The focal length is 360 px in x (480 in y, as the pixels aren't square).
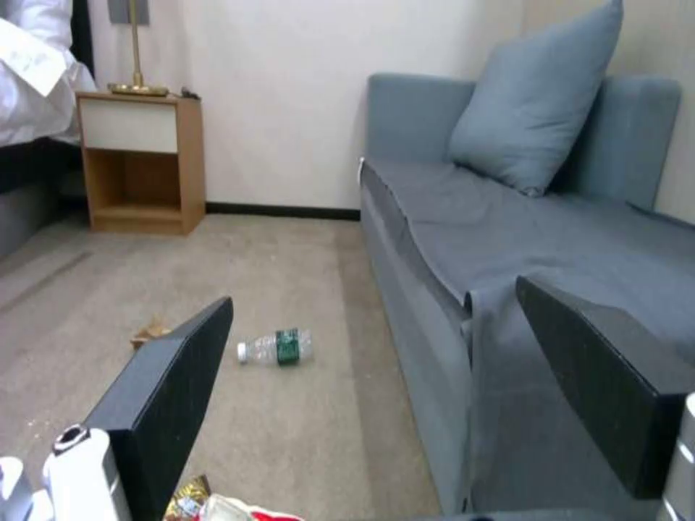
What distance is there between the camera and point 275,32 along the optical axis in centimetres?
171.0

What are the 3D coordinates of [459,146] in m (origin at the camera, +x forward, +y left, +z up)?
(1.519, -0.477, 0.353)

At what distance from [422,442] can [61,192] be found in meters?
1.91

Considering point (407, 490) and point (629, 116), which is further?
point (629, 116)

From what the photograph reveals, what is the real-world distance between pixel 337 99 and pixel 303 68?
198mm

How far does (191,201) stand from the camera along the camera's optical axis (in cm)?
164.6

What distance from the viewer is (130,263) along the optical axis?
4.316ft

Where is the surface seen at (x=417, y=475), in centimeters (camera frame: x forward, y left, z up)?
(64.2, -12.6, -29.8)

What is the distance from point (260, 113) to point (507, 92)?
114.1cm

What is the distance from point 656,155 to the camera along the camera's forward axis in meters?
1.00

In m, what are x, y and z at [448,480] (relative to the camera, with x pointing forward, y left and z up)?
(0.544, -0.155, -0.258)

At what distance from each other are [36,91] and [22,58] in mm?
76

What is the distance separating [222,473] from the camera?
2.022 ft

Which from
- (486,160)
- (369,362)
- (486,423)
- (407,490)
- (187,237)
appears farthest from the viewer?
(187,237)

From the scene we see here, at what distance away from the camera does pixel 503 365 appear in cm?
40.3

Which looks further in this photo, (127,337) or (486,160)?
(486,160)

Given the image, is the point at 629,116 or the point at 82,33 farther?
the point at 82,33

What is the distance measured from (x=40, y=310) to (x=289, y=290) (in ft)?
2.32

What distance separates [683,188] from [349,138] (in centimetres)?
131.2

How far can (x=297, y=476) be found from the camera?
2.050 feet

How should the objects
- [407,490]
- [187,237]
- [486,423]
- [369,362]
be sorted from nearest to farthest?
1. [486,423]
2. [407,490]
3. [369,362]
4. [187,237]

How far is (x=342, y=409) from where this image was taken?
768 mm

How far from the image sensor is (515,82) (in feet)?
4.12
